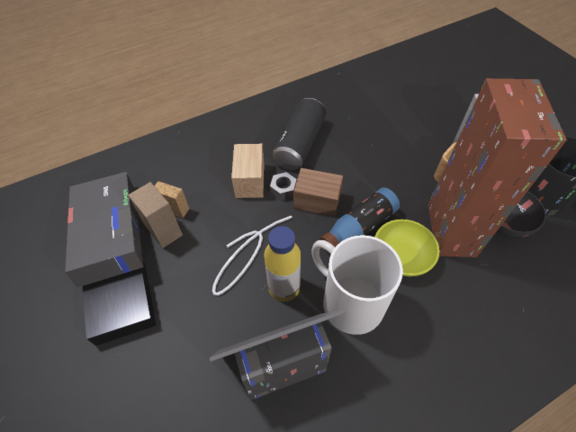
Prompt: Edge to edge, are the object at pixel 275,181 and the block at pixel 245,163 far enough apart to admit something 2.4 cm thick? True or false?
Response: False.

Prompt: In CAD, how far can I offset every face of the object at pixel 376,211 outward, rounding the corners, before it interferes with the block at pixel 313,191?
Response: 1.7 cm.

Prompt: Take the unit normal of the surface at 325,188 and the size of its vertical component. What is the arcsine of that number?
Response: 90°.

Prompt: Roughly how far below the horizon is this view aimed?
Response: 56°.

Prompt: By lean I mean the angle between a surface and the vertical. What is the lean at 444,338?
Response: 90°.

